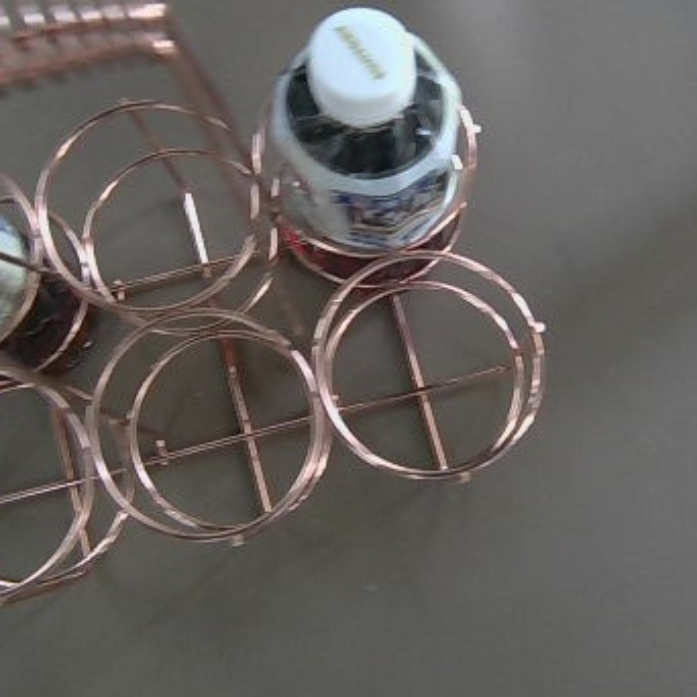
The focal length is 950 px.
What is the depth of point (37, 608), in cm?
44.5
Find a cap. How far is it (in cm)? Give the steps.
Location: (361, 49)
Opposite edges: (360, 9), (360, 125)
Size in the image = 125 - 9 = 116 px
Real size ~ 3.3 cm
Depth = focal length * real size / size in the image = 950 * 3.3 / 116 = 27.0 cm
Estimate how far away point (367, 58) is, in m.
0.271
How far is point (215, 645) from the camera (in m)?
0.443
